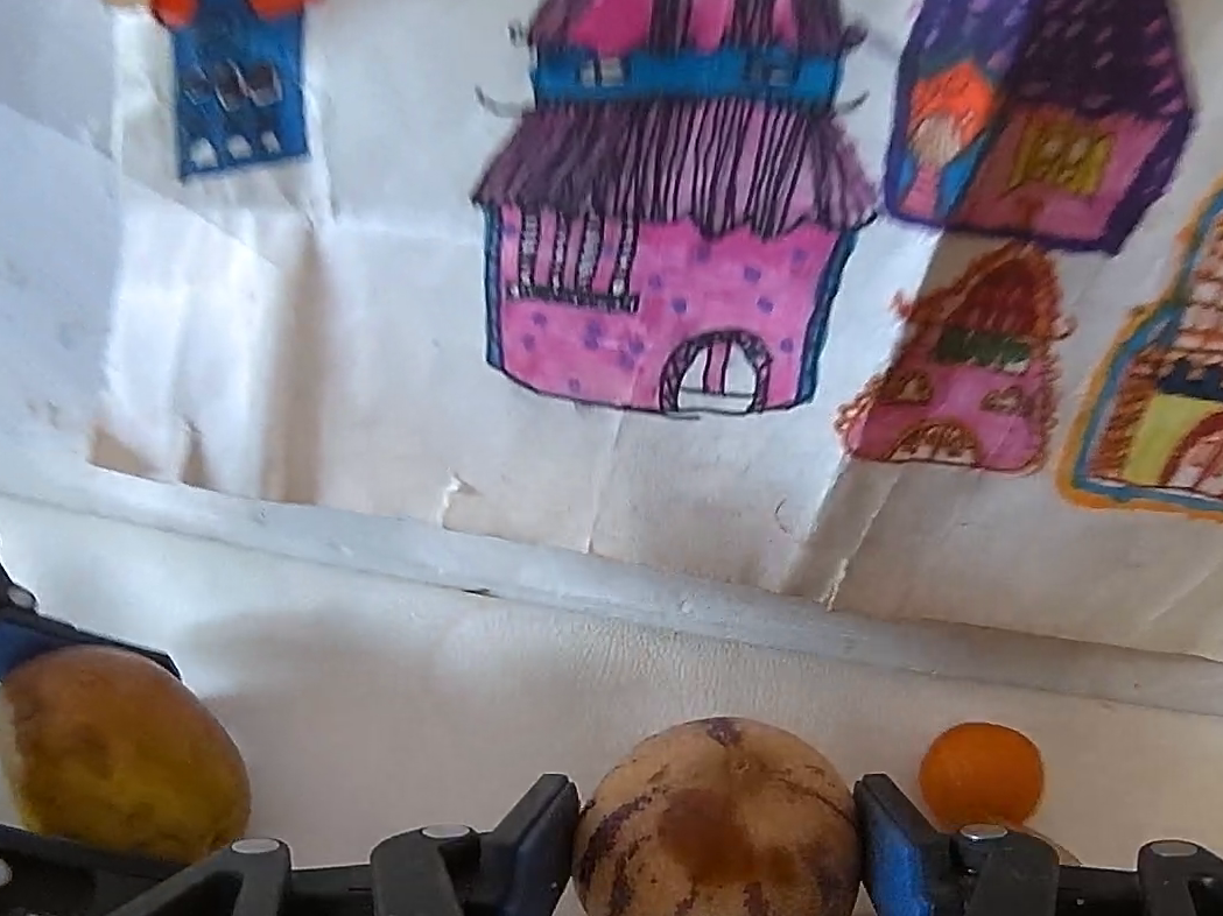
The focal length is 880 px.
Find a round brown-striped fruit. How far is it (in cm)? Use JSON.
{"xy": [721, 843], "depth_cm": 12.1}
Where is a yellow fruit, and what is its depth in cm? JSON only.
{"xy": [112, 759], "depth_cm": 13.7}
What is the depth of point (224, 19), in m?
0.13
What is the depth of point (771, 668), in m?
0.24
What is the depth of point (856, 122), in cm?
14.1
